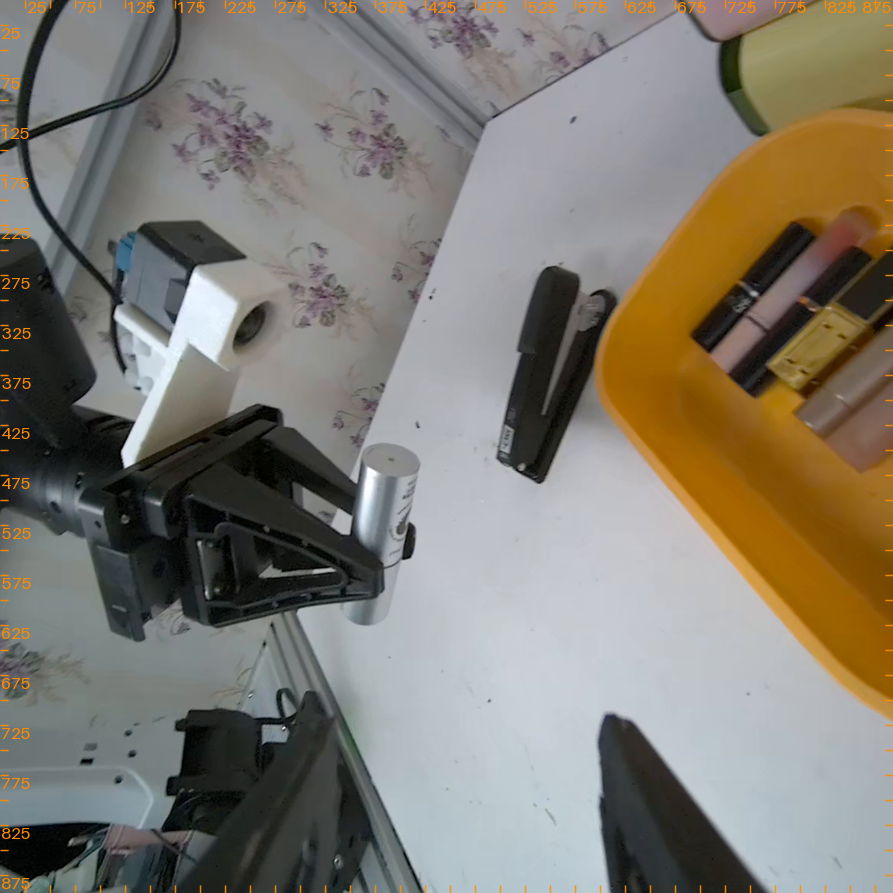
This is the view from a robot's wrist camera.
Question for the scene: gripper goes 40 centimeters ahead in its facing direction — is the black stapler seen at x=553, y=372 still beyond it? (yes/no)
No
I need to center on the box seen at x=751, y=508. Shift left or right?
Right, judging by the image.
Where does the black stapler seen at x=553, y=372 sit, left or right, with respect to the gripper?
Going by the photo, right.
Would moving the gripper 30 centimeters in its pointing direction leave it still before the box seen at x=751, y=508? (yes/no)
No
